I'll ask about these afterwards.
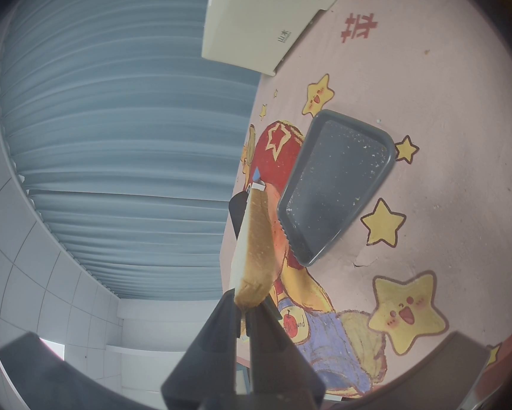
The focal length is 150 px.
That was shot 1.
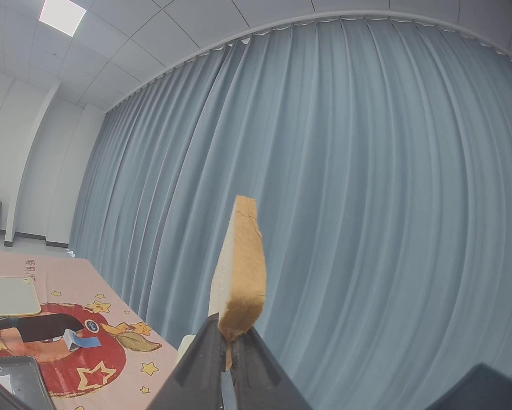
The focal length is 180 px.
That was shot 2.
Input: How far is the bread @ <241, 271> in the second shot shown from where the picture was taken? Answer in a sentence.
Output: The distance from the camera to the bread @ <241, 271> in the second shot shown is 67 mm.
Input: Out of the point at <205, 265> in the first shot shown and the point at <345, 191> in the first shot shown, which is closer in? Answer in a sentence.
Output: Of the point at <205, 265> in the first shot shown and the point at <345, 191> in the first shot shown, the camera is closer to the point at <345, 191> in the first shot shown.
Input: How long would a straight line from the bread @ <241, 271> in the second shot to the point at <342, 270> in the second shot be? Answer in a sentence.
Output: From the bread @ <241, 271> in the second shot to the point at <342, 270> in the second shot it is 775 mm.
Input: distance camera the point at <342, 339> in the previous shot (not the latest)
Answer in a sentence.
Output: The depth of the point at <342, 339> in the previous shot (not the latest) is 108 mm.
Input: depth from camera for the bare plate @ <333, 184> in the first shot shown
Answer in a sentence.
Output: Relative to the camera, the bare plate @ <333, 184> in the first shot shown sits at a depth of 142 mm.
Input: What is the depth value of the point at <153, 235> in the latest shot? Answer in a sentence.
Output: The estimated depth of the point at <153, 235> in the latest shot from the camera is 1187 mm.
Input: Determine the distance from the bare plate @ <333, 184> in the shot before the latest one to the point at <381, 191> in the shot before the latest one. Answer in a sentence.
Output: Between the bare plate @ <333, 184> in the shot before the latest one and the point at <381, 191> in the shot before the latest one, the distance is 47 mm.
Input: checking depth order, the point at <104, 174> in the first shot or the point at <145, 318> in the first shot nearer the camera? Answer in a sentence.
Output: Looking at the point at <104, 174> in the first shot and the point at <145, 318> in the first shot, what sits nearer the lens is the point at <104, 174> in the first shot.
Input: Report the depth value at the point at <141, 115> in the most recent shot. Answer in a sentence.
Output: Seen from the camera, the point at <141, 115> in the most recent shot lies at a depth of 1863 mm.
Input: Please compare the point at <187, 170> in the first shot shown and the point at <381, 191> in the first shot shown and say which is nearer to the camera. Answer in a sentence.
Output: Between the point at <187, 170> in the first shot shown and the point at <381, 191> in the first shot shown, the one that comes first in depth is the point at <381, 191> in the first shot shown.
